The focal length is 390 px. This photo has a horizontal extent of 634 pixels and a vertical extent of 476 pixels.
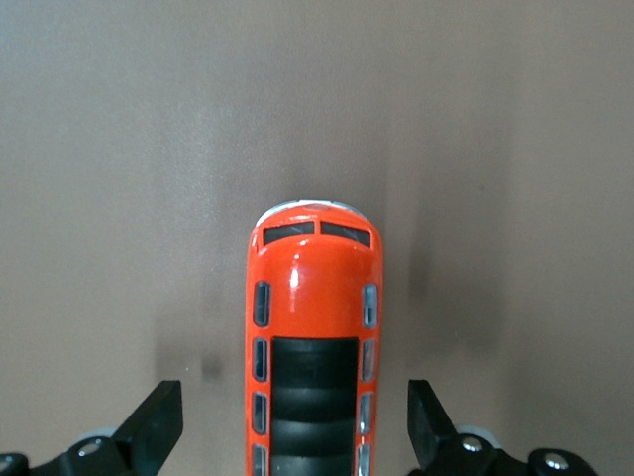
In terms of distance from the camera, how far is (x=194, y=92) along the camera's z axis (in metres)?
0.160

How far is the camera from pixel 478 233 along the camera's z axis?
170 millimetres

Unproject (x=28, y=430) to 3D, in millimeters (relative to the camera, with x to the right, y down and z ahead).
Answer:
(-128, 83, 168)

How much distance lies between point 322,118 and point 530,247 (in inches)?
4.28

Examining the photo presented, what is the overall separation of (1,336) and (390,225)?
17.5 centimetres

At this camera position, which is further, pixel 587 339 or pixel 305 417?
pixel 587 339

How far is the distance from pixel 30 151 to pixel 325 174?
124 mm

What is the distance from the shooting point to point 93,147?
0.160m

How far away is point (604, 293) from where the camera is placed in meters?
0.174

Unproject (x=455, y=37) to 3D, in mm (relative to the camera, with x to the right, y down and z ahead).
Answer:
(58, -88, 163)

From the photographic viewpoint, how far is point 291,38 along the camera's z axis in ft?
0.525

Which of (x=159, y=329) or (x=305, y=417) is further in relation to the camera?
(x=159, y=329)

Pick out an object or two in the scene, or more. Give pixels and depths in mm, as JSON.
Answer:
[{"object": "bus", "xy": [312, 317], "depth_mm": 120}]

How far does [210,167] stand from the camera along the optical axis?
0.534 ft

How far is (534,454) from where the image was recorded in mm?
98

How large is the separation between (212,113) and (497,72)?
0.406 feet

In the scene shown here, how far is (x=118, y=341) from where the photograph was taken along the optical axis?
0.167 meters

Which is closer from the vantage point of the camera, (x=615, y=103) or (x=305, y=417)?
(x=305, y=417)
